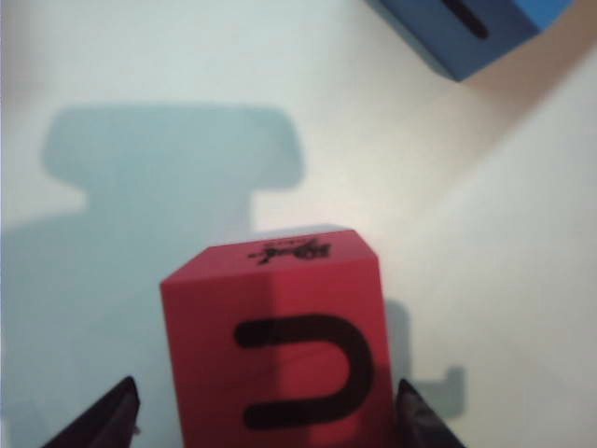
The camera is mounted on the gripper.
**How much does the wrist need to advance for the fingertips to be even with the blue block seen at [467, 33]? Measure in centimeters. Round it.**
6 centimeters more.

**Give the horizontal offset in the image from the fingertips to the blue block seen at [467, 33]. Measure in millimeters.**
About 51 millimeters to the right, I think.

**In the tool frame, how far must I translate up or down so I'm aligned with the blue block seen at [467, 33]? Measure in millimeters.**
It's 69 millimeters up in the gripper's frame.

